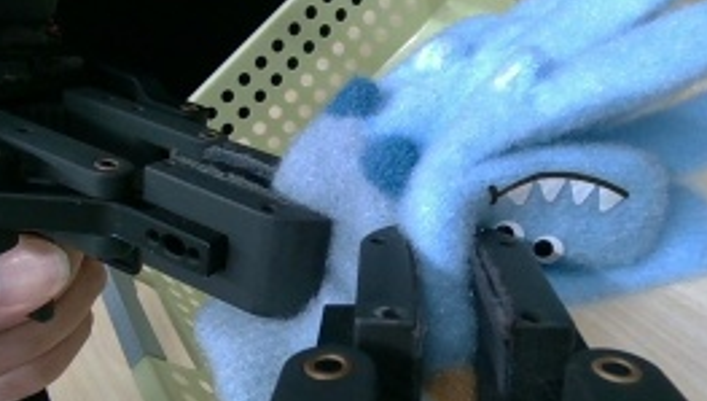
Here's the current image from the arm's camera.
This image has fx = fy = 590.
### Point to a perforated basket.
x=375, y=17

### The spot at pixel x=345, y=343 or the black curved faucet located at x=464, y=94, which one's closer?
not in this picture

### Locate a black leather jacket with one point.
no black leather jacket in this image

